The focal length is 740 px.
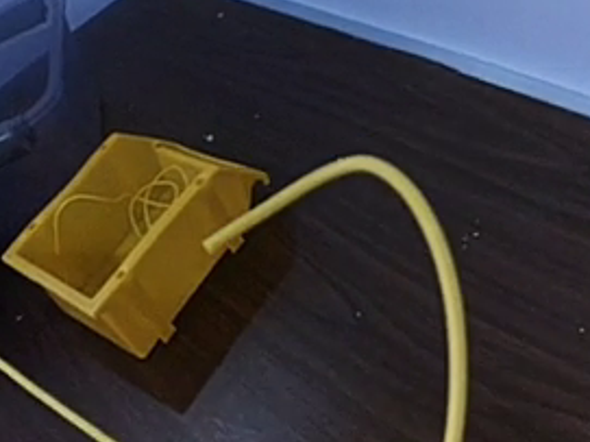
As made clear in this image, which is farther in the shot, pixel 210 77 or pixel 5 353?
pixel 210 77

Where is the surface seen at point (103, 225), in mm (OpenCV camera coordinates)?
(-156, 6, 591)

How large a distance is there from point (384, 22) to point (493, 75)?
155 millimetres

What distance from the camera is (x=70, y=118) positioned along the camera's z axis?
605mm

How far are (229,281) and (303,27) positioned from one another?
1.055 feet

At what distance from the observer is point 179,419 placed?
492 millimetres

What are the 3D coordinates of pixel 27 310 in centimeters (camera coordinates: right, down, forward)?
(-22.9, 8.0, 60.6)

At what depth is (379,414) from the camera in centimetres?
44.9

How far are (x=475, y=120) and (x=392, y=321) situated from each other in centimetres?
19.6

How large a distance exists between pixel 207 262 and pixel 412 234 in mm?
154

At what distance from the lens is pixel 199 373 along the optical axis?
512mm

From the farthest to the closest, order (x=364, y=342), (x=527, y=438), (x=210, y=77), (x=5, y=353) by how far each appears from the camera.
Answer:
1. (x=210, y=77)
2. (x=5, y=353)
3. (x=364, y=342)
4. (x=527, y=438)

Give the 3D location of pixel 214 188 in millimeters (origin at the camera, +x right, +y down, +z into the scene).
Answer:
(-58, -23, 530)

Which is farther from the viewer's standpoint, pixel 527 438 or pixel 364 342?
pixel 364 342

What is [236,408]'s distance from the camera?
1.591ft

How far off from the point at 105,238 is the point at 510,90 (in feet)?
1.176

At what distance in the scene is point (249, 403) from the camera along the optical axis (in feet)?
1.587

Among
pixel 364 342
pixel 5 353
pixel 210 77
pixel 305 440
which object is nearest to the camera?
pixel 305 440

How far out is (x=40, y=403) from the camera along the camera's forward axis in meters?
0.538

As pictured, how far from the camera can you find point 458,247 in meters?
0.511

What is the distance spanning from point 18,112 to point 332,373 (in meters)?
0.503

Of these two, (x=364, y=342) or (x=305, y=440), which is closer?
(x=305, y=440)

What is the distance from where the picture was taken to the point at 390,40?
69.0 cm
